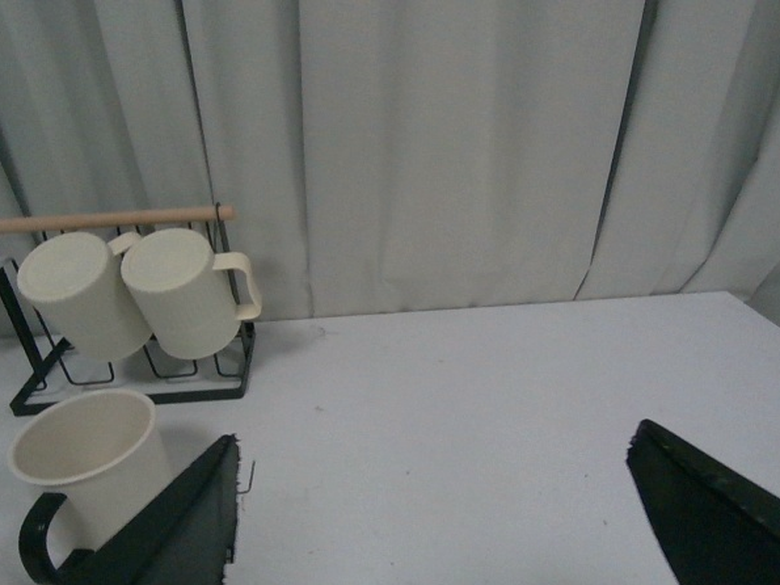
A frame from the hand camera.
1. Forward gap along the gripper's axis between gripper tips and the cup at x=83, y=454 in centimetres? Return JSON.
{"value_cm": 21.7}
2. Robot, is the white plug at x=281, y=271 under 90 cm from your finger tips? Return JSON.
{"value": null}
